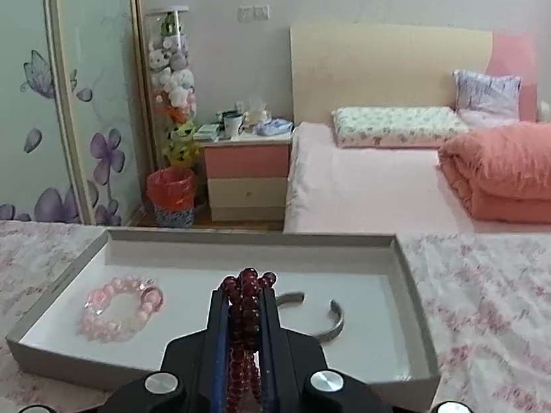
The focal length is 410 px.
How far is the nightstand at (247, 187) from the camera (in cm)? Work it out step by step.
Actual span ~ 45.9 cm
Edges: (246, 134), (248, 220)
Apparent span = sqrt((248 - 246)**2 + (220 - 134)**2) = 86 px
Distance = focal length * actual span / apparent span = 410 * 45.9 / 86 = 218.8 cm
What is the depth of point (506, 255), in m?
0.402
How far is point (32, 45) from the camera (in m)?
1.351
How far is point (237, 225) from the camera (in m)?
2.168
